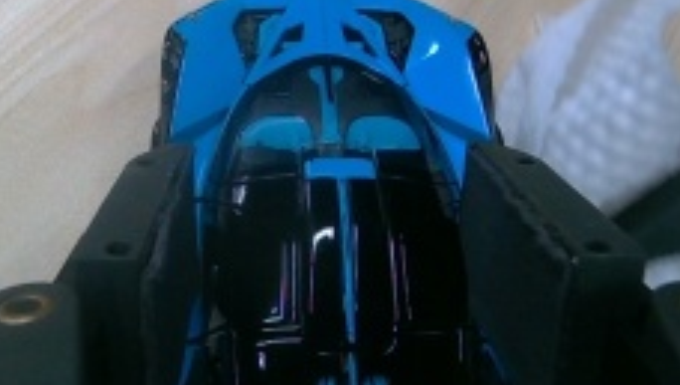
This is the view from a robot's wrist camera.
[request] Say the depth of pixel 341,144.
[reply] about 10.3 cm
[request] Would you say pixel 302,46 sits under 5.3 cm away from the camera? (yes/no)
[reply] no
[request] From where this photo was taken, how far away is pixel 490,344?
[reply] about 8.9 cm
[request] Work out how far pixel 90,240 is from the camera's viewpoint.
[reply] about 7.0 cm
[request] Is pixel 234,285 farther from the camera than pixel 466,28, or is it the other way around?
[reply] pixel 466,28
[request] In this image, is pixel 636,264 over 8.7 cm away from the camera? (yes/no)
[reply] no
